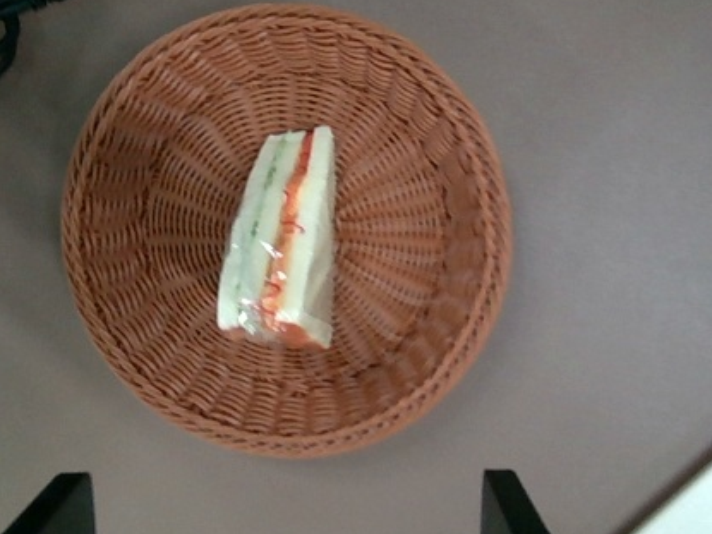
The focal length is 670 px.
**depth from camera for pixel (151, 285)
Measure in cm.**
48.3 cm.

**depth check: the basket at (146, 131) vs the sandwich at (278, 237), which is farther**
The basket.

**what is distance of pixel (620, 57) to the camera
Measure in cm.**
44.0 cm.

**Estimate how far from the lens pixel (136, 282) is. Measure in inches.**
18.7 in.

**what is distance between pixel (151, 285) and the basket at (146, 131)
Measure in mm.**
110 mm.

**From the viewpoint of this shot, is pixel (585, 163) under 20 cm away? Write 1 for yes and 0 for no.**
0

